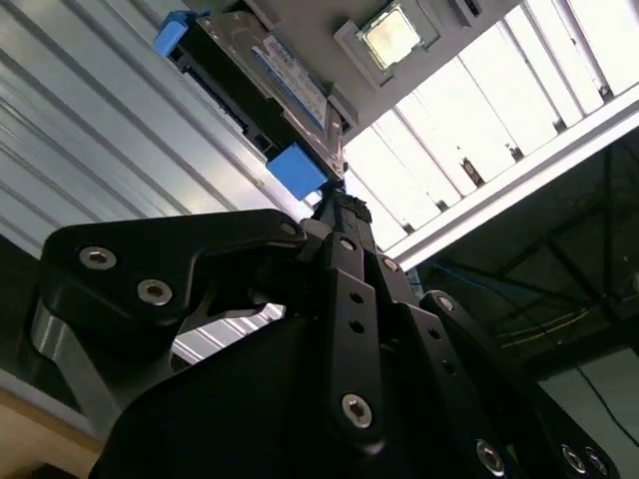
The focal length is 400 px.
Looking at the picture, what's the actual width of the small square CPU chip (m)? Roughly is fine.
0.03 m.
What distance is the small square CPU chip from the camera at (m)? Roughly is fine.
0.29 m.
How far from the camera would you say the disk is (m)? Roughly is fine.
0.20 m.
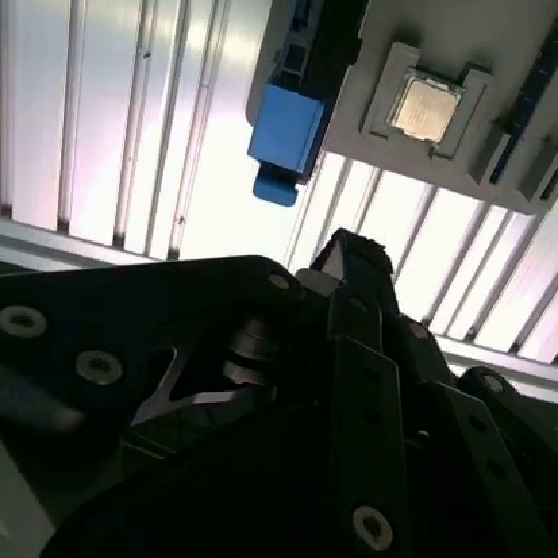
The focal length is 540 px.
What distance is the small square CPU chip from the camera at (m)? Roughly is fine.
0.32 m.
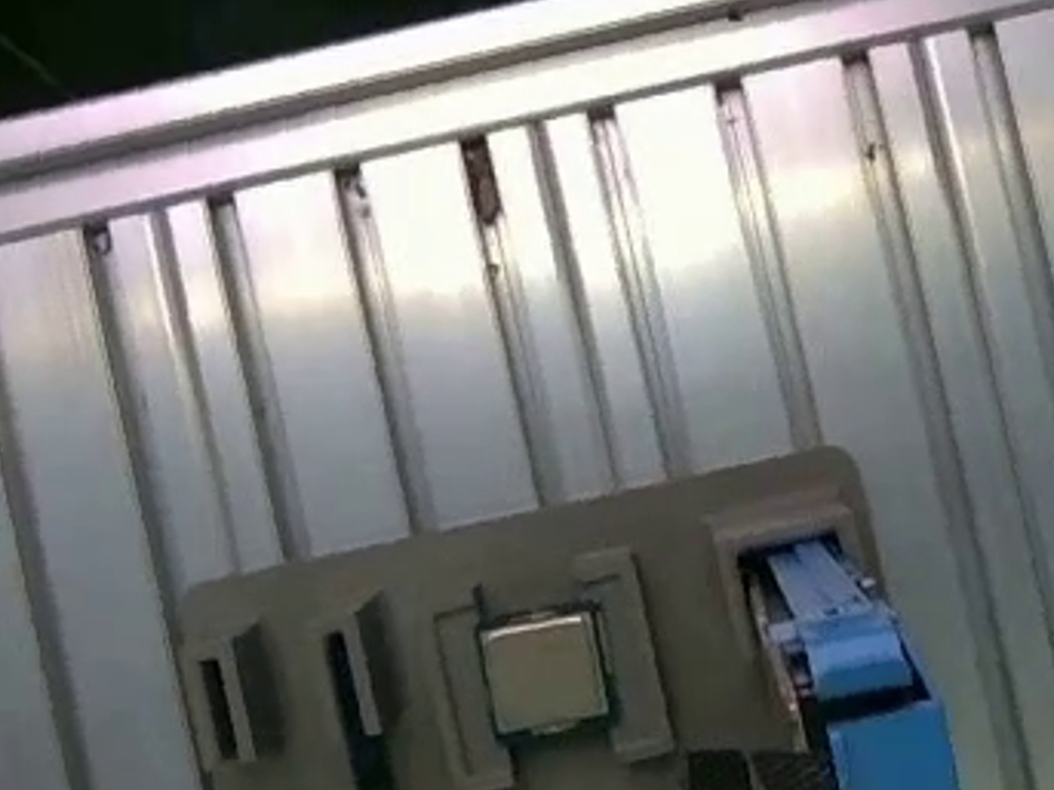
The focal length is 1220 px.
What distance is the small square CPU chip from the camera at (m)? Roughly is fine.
0.35 m.
